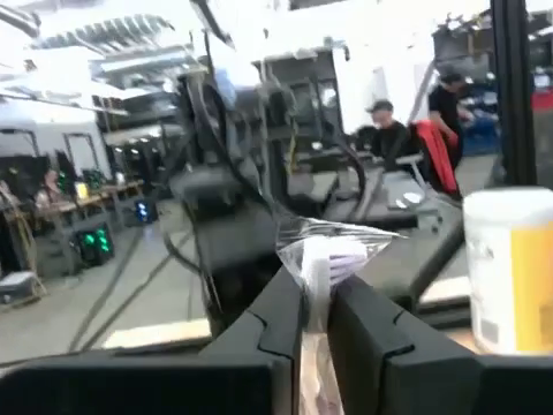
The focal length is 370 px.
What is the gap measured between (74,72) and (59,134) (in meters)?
0.861

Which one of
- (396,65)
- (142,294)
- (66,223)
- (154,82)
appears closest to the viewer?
(142,294)

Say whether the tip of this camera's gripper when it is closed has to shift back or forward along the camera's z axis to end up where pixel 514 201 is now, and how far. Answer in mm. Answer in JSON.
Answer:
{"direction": "forward", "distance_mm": 356}

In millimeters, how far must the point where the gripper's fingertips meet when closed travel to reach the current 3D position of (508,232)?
435

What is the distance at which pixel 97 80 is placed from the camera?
5.102 metres

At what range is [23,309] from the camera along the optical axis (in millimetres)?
3484

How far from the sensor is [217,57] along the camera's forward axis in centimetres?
110.8

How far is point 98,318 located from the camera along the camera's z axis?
3022mm

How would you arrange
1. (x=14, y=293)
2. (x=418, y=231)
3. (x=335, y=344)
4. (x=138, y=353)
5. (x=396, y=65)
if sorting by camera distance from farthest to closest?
(x=396, y=65), (x=14, y=293), (x=418, y=231), (x=138, y=353), (x=335, y=344)

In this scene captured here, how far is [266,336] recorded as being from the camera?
0.212 ft

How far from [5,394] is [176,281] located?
369.7 cm

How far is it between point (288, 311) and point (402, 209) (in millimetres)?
1125

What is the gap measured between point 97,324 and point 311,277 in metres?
3.279

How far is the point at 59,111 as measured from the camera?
499.5 centimetres

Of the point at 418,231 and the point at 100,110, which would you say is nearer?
the point at 418,231

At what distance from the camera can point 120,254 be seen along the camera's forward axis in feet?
16.124

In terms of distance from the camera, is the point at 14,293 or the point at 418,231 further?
the point at 14,293

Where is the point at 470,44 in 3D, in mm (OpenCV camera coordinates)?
(2577, -2162, 4940)

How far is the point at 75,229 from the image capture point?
4.500 meters

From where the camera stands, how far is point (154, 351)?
0.631 m

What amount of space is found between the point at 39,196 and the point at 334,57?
3.975m

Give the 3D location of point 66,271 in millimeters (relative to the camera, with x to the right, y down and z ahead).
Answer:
(-2472, 754, 4339)

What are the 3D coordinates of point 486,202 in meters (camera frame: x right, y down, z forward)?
(0.273, -0.007, 0.483)

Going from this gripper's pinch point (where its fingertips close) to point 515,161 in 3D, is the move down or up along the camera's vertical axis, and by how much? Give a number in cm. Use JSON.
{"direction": "up", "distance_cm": 8.5}

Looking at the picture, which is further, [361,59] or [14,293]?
[361,59]

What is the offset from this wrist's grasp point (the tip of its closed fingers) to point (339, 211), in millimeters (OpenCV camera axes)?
(199, -6, 1132)

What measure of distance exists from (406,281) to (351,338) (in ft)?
1.950
